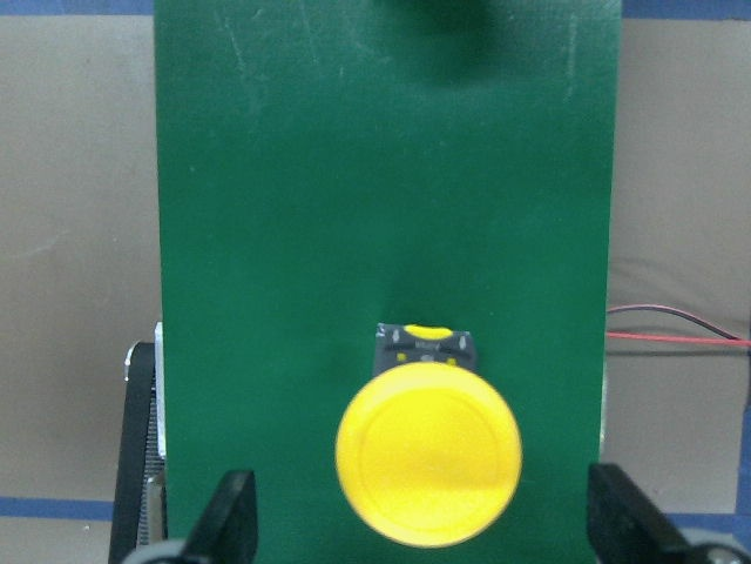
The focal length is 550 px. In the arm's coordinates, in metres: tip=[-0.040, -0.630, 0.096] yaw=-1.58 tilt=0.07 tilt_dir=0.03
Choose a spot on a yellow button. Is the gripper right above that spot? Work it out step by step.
Yellow button: pixel (430, 456)
Spot straight below the gripper: (418, 478)
Error right in the image ≈ 0.002 m
Error up in the image ≈ 0.014 m
Image right, in the arm's axes = (cos(yaw), sin(yaw)) = (cos(-1.58), sin(-1.58)) = (-0.009, -1.000)
Image up, in the arm's axes = (-sin(yaw), cos(yaw)) = (1.000, -0.009)
Move = error right · image right + error up · image up = 0.002 · (-0.009, -1.000) + 0.014 · (1.000, -0.009) = (0.014, -0.002) m
New position = tip + move = (-0.040, -0.630) + (0.014, -0.002) = (-0.026, -0.632) m
Distance to move = √(0.014² + (-0.002)²) = 0.014 m
Lined up (within 0.02 m)? 0.014 < 0.02, so yes
